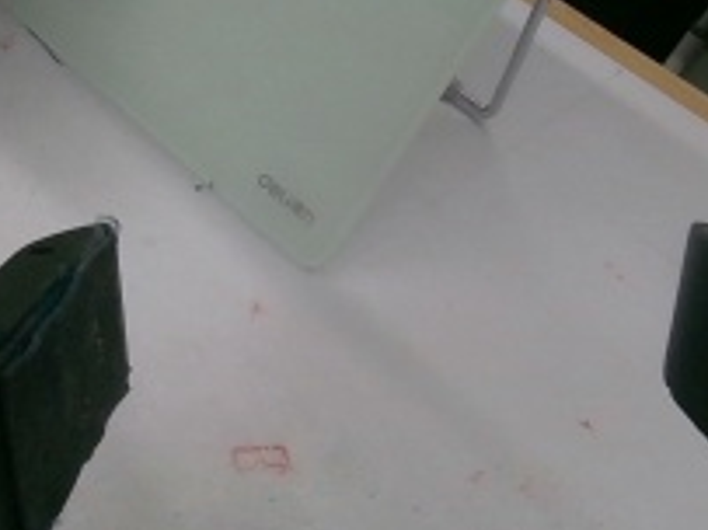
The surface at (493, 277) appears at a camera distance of 10.4 in.
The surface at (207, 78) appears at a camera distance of 9.3 in.
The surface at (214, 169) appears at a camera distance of 9.4 in.
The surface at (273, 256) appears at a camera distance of 9.1 in.
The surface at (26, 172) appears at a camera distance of 8.5 in.
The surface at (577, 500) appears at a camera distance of 8.2 in.
